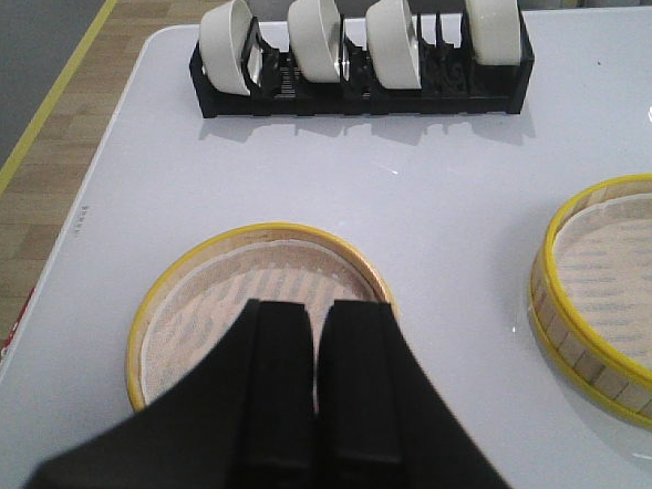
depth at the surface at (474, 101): 25.7 in
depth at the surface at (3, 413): 18.8 in
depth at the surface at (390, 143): 25.5 in
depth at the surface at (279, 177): 24.6 in
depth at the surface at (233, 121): 27.1 in
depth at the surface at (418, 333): 19.6 in
